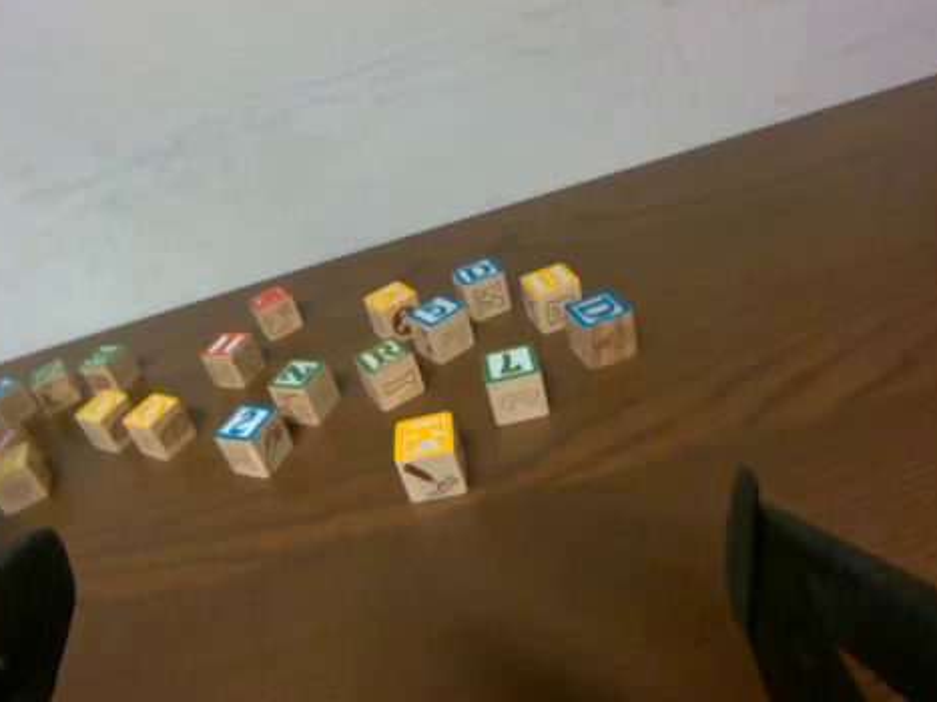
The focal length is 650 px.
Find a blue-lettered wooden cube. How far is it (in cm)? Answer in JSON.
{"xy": [600, 313], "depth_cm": 37.1}
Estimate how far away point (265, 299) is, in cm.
52.4
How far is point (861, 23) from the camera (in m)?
0.56
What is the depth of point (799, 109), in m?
0.59
